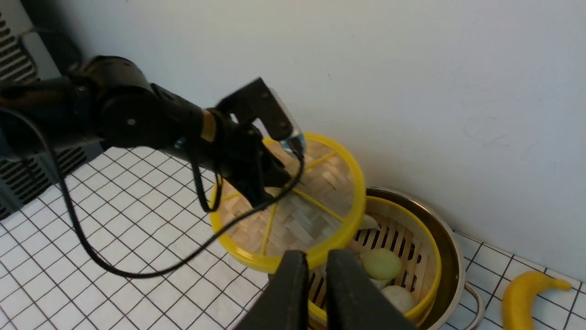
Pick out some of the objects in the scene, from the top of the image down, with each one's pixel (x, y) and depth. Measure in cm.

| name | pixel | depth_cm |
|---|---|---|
| yellow bamboo steamer basket | [401, 232] | 67.1 |
| green dumpling | [379, 263] | 60.8 |
| metal pot | [453, 283] | 56.6 |
| yellow banana | [518, 297] | 57.9 |

